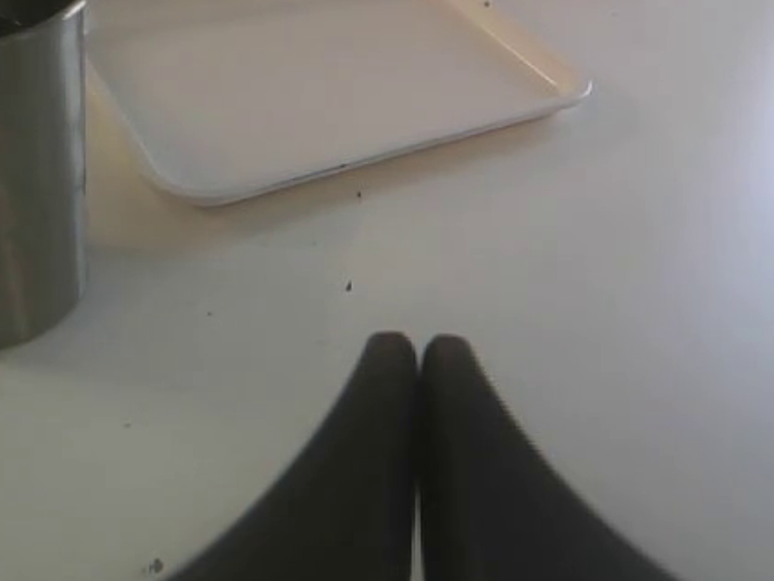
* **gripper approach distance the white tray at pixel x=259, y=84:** 0.348 m
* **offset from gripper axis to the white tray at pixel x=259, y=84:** Left 0.074 m, down 0.038 m
